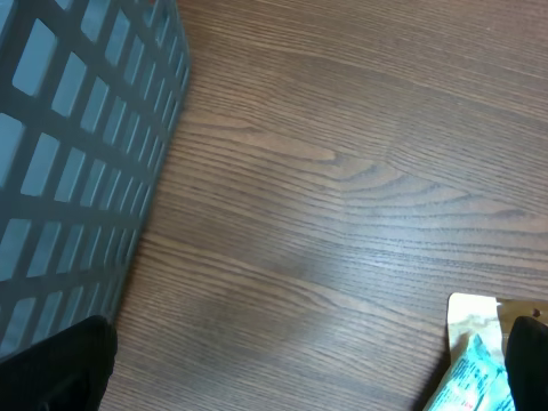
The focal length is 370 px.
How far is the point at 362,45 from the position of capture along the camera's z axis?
0.362 meters

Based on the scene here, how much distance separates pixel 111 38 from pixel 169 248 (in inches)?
7.54

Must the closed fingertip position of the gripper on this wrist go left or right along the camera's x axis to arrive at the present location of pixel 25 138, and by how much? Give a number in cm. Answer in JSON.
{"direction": "left", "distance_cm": 11.0}

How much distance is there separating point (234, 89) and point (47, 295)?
23.6 cm

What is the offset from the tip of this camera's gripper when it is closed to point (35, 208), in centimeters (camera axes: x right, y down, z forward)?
(-11.8, -3.3, 8.7)

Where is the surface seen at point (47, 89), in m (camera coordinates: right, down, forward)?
(-0.096, -0.050, 0.166)

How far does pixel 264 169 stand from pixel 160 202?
0.100 meters

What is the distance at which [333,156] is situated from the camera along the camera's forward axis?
34.9cm

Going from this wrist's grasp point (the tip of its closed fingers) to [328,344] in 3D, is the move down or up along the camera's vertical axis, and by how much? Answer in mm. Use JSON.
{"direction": "down", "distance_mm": 90}

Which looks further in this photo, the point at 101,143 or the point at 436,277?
the point at 436,277

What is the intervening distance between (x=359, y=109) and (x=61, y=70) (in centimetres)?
25.6

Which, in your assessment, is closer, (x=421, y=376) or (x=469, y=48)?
(x=421, y=376)

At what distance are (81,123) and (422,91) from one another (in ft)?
0.976

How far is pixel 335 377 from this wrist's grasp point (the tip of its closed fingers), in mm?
261

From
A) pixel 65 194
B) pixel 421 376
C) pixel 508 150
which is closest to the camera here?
pixel 65 194

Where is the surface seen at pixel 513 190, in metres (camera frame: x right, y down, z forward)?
(0.230, -0.015, 0.336)

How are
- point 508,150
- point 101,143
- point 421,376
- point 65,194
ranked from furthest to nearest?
point 508,150, point 421,376, point 101,143, point 65,194

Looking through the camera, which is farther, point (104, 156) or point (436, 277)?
point (436, 277)

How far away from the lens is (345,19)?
1.201ft

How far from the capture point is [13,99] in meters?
0.149

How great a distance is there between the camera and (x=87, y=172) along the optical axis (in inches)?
8.57

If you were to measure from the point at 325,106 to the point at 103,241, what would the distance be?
22.5cm

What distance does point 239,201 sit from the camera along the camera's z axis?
34.7 cm

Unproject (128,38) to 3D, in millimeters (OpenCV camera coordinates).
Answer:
(-83, -96, 220)

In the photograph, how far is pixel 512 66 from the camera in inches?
13.83

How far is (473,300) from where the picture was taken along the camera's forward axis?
324 mm

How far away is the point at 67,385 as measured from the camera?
0.080m
